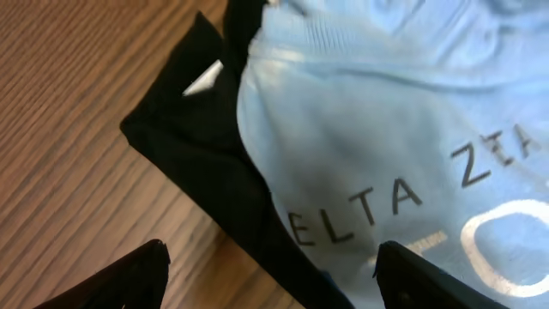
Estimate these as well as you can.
[request] how to center the jaws on the black garment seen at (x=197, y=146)? left or right, up or down, how much
(in centimetres)
[reply] left by 3.9 centimetres / up by 1.4 centimetres
[request] How far is the small white tag beyond where the jaws currently end, along the gripper axis? (in centimetres)
[reply] 8.1 centimetres
[request] need to line up on the small white tag, how much each way
(in centimetres)
[reply] left by 3.7 centimetres / up by 4.5 centimetres
[request] Find the gripper displacement, left-right and up-down in the camera view, that aligns it with the sky-blue T-shirt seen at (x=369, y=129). (in centimetres)
[reply] right by 4.1 centimetres / up by 3.1 centimetres
